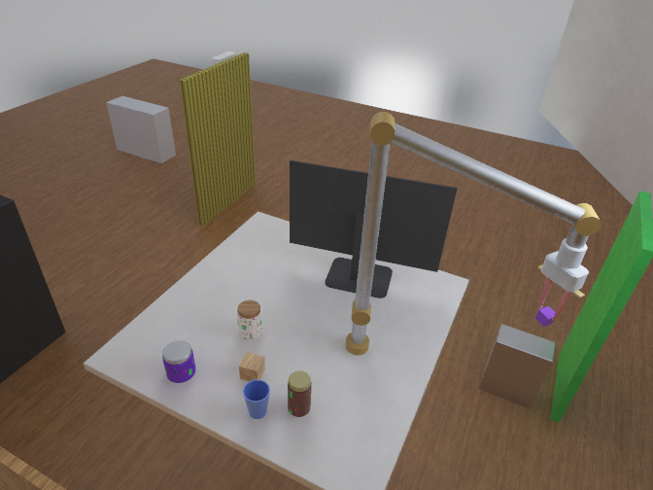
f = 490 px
farther from camera (the jar at pixel column 250, row 320 vs pixel column 23, row 379) - Pixel column 23, row 379
the monitor at pixel column 340, row 222 z-depth - 5.4 ft
pixel column 388, row 280 depth estimate - 5.7 ft
pixel column 545, row 316-pixel column 357, row 206 closer to camera - Pixel column 545, row 316
distance the monitor at pixel column 340, row 222 to the jar at pixel column 250, row 320 - 1.5 ft
distance pixel column 402, row 361 to pixel column 178, row 375 - 2.1 ft
